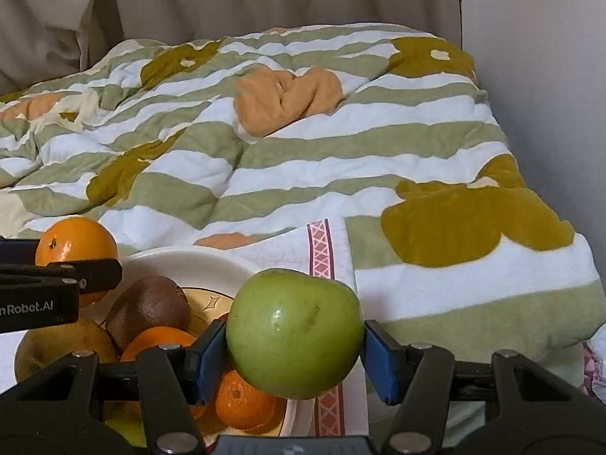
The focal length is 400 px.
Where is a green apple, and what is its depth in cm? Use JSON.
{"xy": [293, 325], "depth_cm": 11.8}
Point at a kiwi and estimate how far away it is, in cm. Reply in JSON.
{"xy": [154, 301], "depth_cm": 23.8}
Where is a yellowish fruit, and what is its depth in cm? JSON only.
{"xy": [42, 347], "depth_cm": 18.9}
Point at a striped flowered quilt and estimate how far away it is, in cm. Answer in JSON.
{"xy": [226, 142], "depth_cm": 68.7}
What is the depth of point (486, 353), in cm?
34.7
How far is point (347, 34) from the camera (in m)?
0.979
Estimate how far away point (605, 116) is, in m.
0.487
